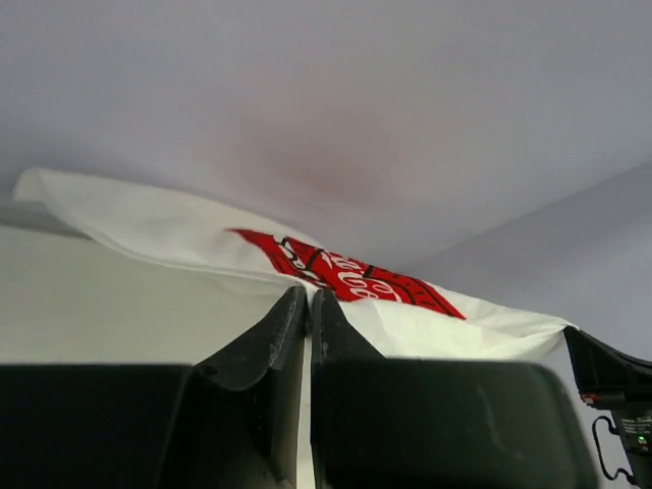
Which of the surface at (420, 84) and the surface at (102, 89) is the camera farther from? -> The surface at (420, 84)
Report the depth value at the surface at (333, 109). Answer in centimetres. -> 42.2 cm
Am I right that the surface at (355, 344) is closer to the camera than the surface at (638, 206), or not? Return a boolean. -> True
